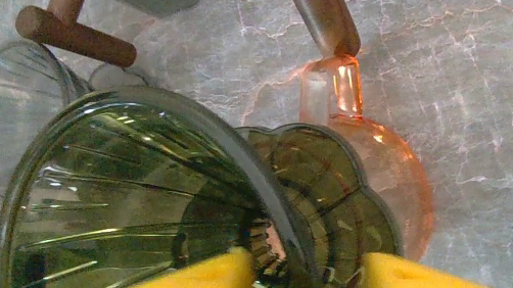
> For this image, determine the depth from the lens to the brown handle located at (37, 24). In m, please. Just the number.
0.224
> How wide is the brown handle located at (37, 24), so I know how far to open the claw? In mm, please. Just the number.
18
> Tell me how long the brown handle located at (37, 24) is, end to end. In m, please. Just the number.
0.078
